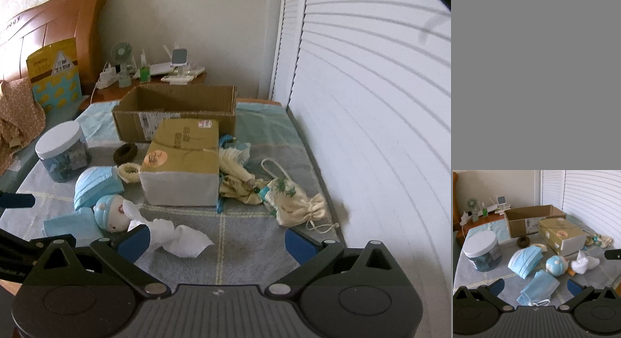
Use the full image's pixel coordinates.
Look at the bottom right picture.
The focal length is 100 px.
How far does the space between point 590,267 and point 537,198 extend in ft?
3.211

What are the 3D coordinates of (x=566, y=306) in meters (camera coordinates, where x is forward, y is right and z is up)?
(0.060, 0.021, -0.037)

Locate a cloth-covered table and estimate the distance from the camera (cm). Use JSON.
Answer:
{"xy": [472, 273], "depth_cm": 22.1}

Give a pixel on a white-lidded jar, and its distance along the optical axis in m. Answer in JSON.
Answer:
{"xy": [483, 251], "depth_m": 0.189}

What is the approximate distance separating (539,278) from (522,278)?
56 millimetres

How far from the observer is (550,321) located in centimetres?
4.6

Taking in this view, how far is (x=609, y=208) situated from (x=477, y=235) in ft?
1.590

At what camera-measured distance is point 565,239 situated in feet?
0.742

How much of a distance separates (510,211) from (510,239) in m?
0.150

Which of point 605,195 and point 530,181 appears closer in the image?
point 605,195

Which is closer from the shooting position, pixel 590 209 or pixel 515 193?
pixel 590 209

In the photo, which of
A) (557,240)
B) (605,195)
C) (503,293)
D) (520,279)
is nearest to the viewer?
(503,293)

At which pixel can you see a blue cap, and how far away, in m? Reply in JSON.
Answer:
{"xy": [555, 265], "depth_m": 0.191}

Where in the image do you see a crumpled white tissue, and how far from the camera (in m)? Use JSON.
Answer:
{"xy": [584, 264], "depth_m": 0.189}

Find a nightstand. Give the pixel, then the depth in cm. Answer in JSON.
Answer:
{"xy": [485, 220], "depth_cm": 63.1}

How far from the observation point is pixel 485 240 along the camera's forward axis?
0.686ft

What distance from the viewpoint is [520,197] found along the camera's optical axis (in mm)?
892

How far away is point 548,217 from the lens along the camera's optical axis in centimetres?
32.3

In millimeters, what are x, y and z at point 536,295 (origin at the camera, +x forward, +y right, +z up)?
(153, -1, -71)

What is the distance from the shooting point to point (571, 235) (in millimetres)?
237

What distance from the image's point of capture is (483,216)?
27.14 inches

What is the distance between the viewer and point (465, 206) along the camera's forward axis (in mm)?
685
